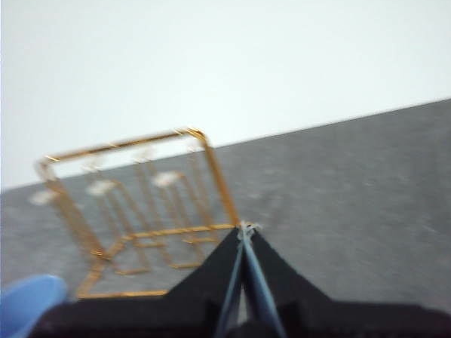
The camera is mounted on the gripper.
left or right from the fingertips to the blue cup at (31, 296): Left
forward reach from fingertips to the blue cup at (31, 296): 14 centimetres
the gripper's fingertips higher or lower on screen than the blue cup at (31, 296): Higher
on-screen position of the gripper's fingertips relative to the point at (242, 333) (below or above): Above
